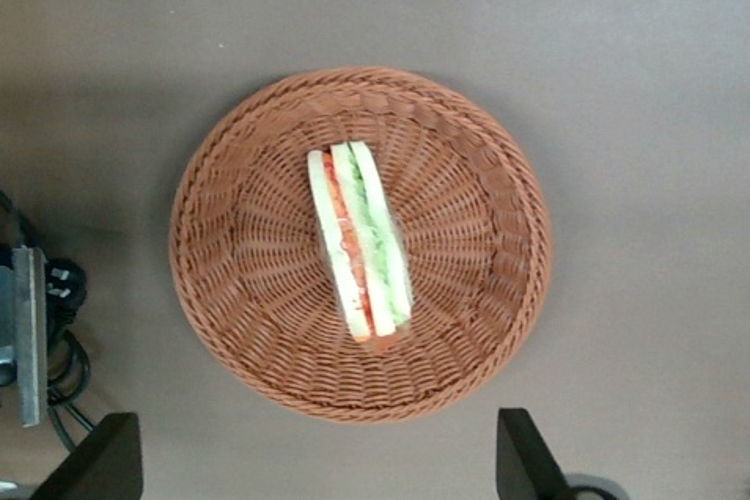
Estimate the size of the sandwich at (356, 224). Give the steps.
Actual size: about 15.2 cm
Endpoints: (336, 145), (389, 345)
Apparent size = sqrt((389 - 336)^2 + (345 - 145)^2) = 207 px
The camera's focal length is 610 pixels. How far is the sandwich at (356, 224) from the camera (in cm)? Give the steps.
Distance = focal length * actual size / apparent size = 610 * 15.2 / 207 = 44.8 cm
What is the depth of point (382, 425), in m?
0.579
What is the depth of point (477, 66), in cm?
47.8
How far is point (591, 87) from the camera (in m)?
0.484
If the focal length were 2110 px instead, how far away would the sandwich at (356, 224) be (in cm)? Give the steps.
Distance = focal length * actual size / apparent size = 2110 * 15.2 / 207 = 154.9 cm
